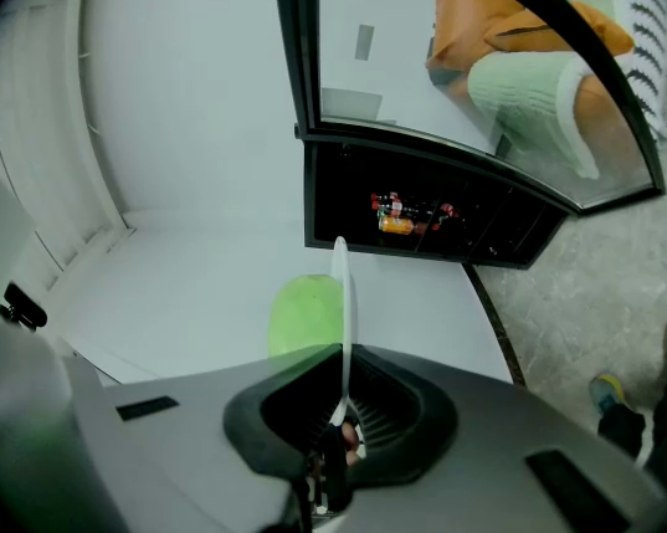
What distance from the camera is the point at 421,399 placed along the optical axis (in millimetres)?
51

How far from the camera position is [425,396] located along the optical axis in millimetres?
52

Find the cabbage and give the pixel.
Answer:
(303, 316)

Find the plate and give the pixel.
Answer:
(347, 316)

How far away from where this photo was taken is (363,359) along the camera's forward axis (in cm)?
8.8

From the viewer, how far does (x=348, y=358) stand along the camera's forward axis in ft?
0.320

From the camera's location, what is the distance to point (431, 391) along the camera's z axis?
2.12 inches

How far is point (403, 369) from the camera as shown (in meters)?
0.071
